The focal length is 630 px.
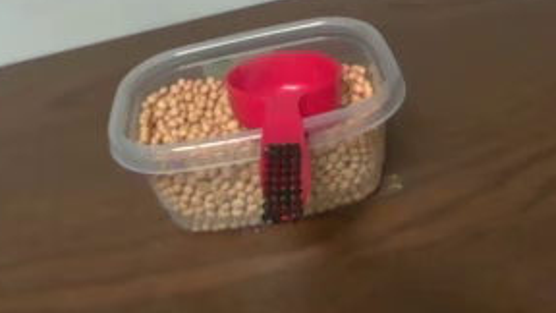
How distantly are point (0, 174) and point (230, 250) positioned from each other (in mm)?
206

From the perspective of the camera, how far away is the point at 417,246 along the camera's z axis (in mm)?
327

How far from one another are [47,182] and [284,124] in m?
0.217

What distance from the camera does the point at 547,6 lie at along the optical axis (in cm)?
50.0

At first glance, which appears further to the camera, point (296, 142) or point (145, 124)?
point (145, 124)

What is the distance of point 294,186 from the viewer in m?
0.265

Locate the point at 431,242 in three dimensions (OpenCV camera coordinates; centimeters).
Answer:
(7.7, 4.3, 32.7)

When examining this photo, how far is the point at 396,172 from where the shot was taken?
0.373 metres

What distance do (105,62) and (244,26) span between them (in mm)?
133

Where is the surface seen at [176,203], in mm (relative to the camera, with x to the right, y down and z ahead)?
(-55, 25, 341)

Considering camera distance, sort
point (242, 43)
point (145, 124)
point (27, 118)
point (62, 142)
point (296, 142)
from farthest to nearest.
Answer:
1. point (27, 118)
2. point (62, 142)
3. point (242, 43)
4. point (145, 124)
5. point (296, 142)

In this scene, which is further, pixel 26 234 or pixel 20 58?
pixel 20 58

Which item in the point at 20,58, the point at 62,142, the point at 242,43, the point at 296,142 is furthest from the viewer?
the point at 20,58

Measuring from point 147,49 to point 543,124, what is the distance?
346 mm

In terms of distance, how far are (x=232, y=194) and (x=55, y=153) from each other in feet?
0.630

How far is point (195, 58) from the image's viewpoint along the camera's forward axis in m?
0.389

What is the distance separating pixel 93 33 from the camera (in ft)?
1.968

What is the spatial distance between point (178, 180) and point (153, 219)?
6.6cm

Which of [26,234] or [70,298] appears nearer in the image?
[70,298]

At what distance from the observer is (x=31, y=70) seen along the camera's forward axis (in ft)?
1.912

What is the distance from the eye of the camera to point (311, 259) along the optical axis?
1.091 ft

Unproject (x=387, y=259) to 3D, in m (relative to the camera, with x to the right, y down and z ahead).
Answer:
(0.054, 0.051, 0.324)

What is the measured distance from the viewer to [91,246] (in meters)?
0.371
